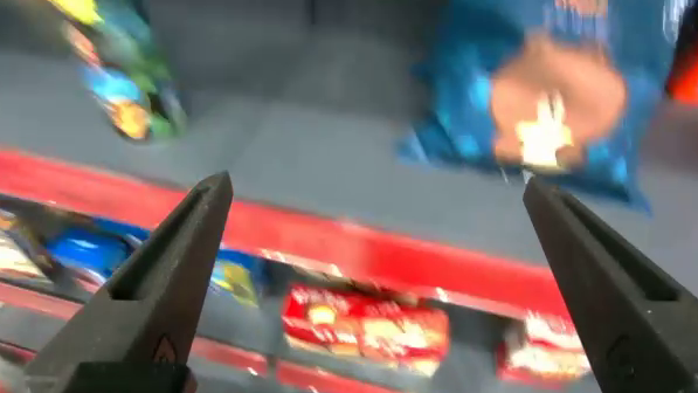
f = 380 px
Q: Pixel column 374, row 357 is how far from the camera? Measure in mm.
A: Roughly 586 millimeters.
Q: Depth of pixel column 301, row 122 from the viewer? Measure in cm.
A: Roughly 35.3 centimeters.
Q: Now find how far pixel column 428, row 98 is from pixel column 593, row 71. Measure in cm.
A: Roughly 15.8 centimeters.
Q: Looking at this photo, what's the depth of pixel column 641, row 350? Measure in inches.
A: Roughly 2.8 inches.
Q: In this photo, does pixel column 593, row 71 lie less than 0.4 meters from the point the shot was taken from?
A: Yes.
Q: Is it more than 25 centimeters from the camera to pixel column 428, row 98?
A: Yes.
